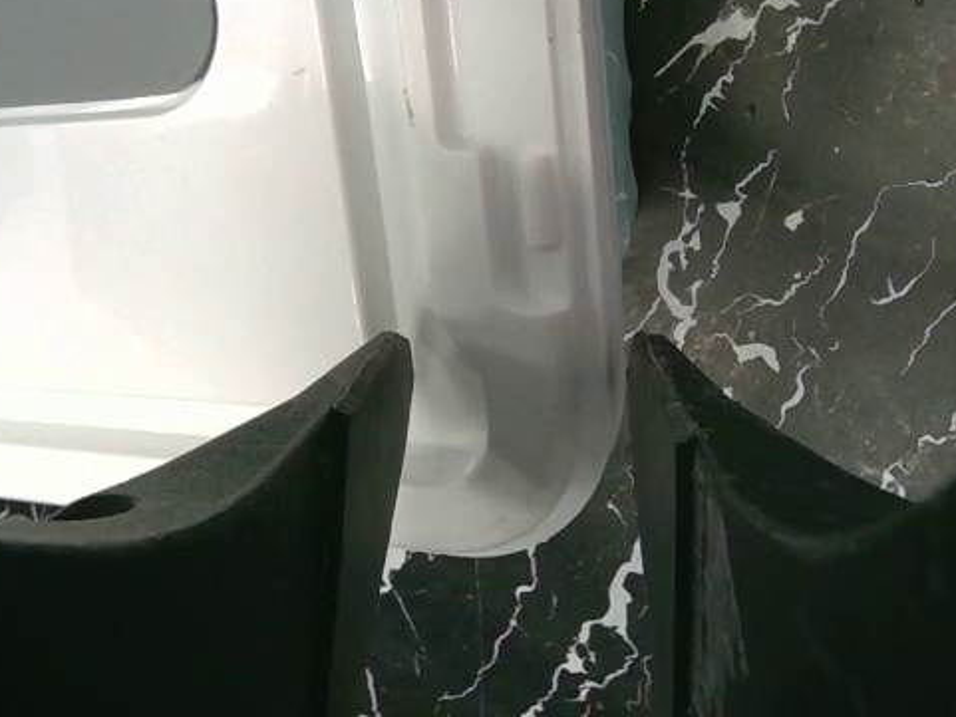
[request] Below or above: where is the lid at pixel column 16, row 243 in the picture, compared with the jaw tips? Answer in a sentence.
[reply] In the picture, the lid at pixel column 16, row 243 is above the jaw tips.
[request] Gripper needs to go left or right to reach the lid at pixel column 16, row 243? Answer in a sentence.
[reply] The lid at pixel column 16, row 243 is positioned to the gripper's left.
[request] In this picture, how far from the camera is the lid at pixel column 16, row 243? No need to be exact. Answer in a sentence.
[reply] The camera sees the lid at pixel column 16, row 243 at a depth of 186 millimeters.
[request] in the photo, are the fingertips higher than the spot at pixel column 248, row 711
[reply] Yes.
